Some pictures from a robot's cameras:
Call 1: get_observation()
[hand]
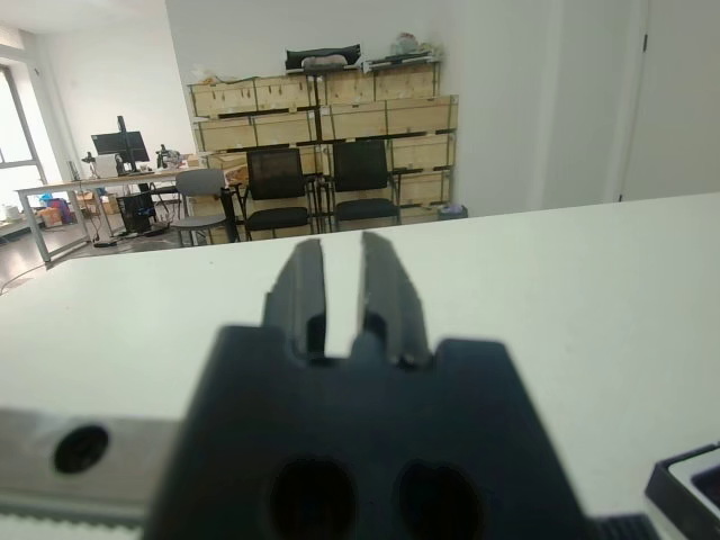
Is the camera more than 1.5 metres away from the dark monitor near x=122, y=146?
Yes
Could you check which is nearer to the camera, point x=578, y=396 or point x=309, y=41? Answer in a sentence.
Looking at point x=578, y=396 and point x=309, y=41, the camera sits closer to point x=578, y=396.
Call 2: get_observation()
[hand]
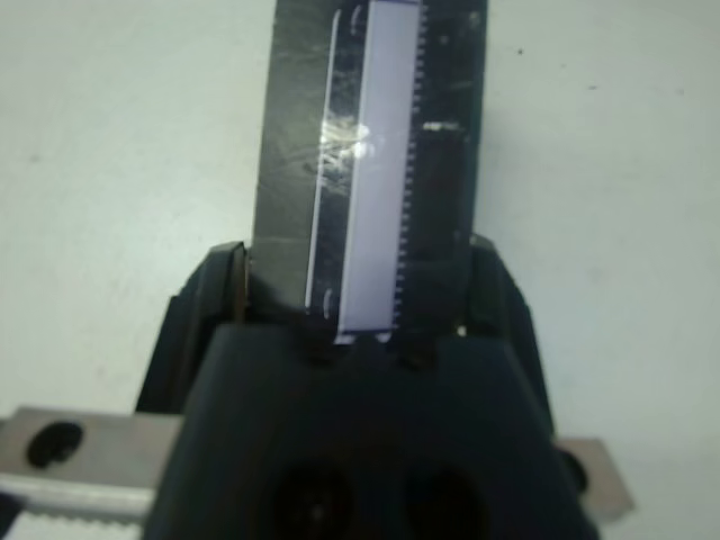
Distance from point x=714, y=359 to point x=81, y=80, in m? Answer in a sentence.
Taking depth into account, point x=81, y=80 and point x=714, y=359 are 0.28 metres apart.
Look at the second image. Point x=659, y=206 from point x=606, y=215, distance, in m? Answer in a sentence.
Going straight from point x=659, y=206 to point x=606, y=215 covers 0.02 metres.
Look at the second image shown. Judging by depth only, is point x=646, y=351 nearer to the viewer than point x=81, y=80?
Yes
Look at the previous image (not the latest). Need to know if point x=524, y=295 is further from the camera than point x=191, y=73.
No
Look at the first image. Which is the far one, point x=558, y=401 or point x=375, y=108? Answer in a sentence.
Of point x=558, y=401 and point x=375, y=108, the camera is farther from point x=375, y=108.
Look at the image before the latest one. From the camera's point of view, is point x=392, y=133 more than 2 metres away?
Yes
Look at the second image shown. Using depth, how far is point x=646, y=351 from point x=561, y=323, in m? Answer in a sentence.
In the real scene, point x=646, y=351 and point x=561, y=323 are separated by 0.03 metres, point to point.
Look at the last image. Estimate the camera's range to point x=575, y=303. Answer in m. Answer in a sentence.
Point x=575, y=303 lies at roughly 0.12 metres from the camera.
